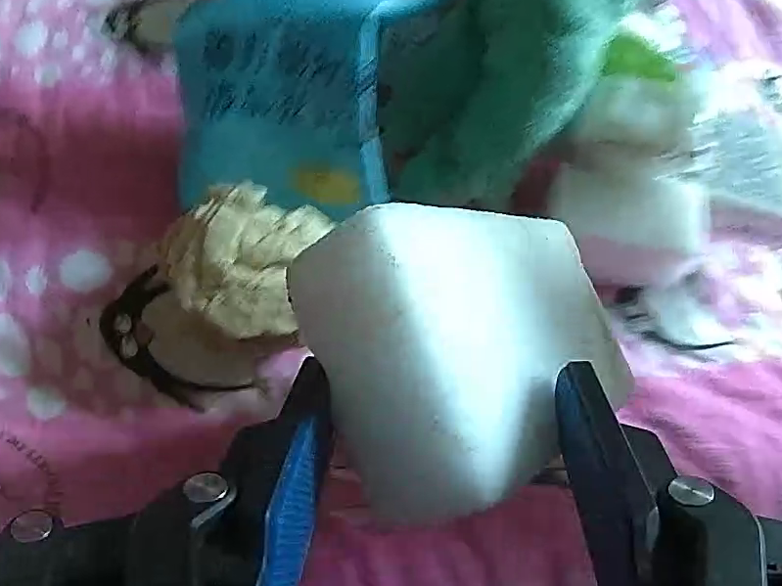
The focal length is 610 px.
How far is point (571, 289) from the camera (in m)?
0.142
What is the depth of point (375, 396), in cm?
10.5
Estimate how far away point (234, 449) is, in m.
0.086
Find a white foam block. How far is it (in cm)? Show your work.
Location: (441, 320)
Endpoints: (396, 204), (519, 486)
Span in the image = sqrt((519 - 396)**2 + (486 - 204)**2) = 308 px
Real span ~ 5.8 cm
Distance from the camera = focal length * real span / span in the image = 610 * 5.8 / 308 = 11.5 cm
